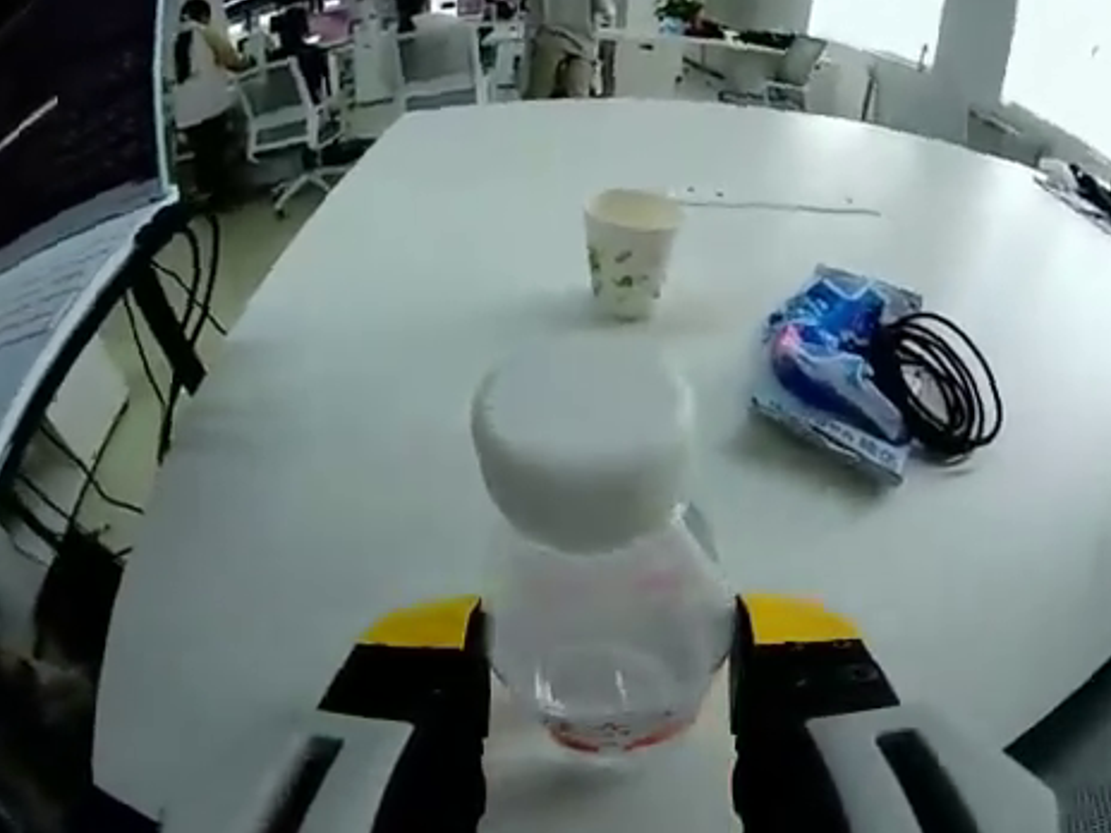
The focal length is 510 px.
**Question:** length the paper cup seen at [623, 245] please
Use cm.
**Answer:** about 9.7 centimeters

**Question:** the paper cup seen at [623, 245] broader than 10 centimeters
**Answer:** no

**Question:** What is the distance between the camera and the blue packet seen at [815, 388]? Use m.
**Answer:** about 0.299 meters

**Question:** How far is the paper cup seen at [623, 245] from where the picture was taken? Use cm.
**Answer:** about 32.9 centimeters

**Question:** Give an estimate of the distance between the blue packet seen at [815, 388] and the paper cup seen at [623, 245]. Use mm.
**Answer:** about 156 millimeters

